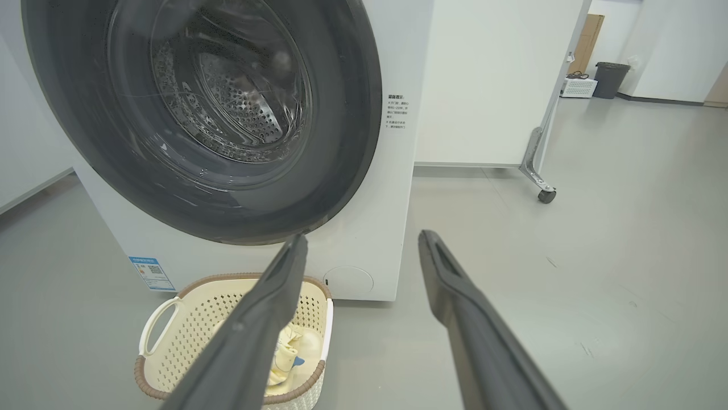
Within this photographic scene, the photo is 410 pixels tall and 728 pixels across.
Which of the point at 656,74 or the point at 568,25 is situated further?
the point at 656,74

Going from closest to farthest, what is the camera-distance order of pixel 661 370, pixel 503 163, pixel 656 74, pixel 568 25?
1. pixel 661 370
2. pixel 568 25
3. pixel 503 163
4. pixel 656 74

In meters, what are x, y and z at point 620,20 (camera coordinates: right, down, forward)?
(2.516, -1.803, 2.620)

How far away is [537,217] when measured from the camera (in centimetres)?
95.8

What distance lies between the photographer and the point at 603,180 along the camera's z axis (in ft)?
3.883

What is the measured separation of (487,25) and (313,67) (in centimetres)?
79.9

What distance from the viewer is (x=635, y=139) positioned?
1613 mm

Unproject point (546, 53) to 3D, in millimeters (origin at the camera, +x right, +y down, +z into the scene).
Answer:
(617, -507, 927)

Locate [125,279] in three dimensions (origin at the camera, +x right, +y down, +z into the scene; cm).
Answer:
(-60.0, 18.9, 70.4)

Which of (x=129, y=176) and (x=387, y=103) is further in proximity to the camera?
(x=129, y=176)

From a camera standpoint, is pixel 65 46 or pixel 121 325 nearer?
pixel 65 46

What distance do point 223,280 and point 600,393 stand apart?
729 mm

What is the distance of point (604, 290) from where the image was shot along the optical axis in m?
0.695

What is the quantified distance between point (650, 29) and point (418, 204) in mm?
3230

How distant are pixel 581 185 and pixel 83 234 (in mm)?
1800

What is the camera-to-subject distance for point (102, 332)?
0.583 m

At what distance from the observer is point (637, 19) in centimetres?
254.4

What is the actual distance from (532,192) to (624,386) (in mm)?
731

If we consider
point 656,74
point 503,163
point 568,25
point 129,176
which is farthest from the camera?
point 656,74

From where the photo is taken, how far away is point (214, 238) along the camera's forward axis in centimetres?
49.4

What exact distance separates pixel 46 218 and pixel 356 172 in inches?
47.06

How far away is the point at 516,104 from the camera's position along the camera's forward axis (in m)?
1.021

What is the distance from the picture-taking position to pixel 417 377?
0.522 metres
